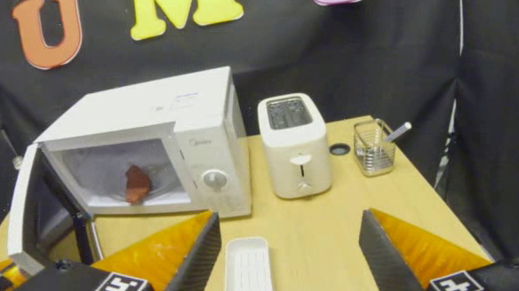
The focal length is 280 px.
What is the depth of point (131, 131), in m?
0.425
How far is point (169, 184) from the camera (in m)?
0.576
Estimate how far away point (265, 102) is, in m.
0.680
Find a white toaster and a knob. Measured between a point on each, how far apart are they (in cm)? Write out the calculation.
White toaster: pixel (294, 131), depth ≈ 51.9 cm
Knob: pixel (215, 177), depth ≈ 44.6 cm
Gap in the image plane ≈ 15.6 cm
Depth gap = 51.9 − 44.6 = 7.3 cm
Distance = √(gap in the image plane² + depth gap²) = √(15.6² + 7.3²) = 17.2 cm
